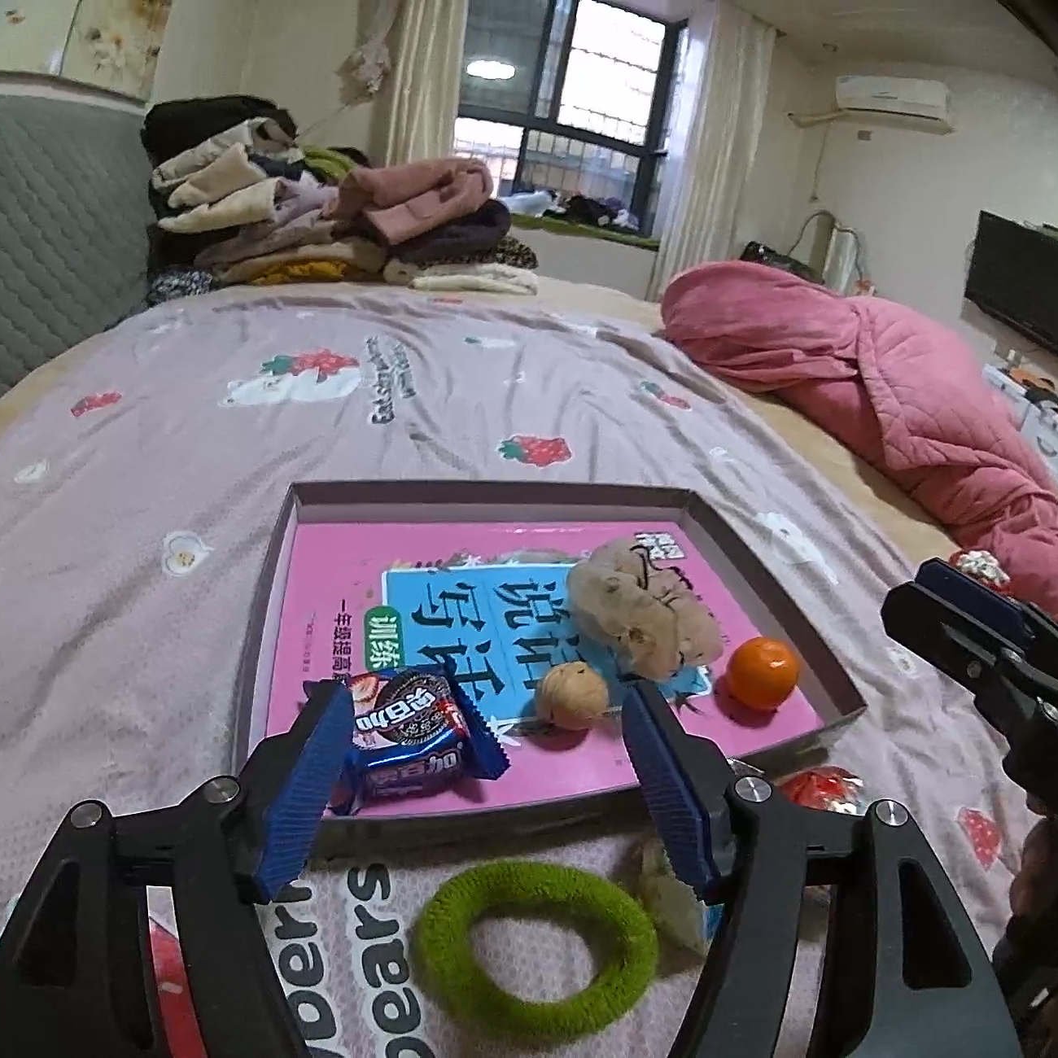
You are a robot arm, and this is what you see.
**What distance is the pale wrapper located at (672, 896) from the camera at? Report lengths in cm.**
13.4 cm

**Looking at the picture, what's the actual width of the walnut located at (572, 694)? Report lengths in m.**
0.032 m

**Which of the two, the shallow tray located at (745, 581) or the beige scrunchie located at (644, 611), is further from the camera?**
the shallow tray

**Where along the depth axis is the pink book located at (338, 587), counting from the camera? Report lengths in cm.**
28.0 cm

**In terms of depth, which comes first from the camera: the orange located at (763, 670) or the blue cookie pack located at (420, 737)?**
the blue cookie pack

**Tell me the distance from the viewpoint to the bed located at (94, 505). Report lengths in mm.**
289 mm

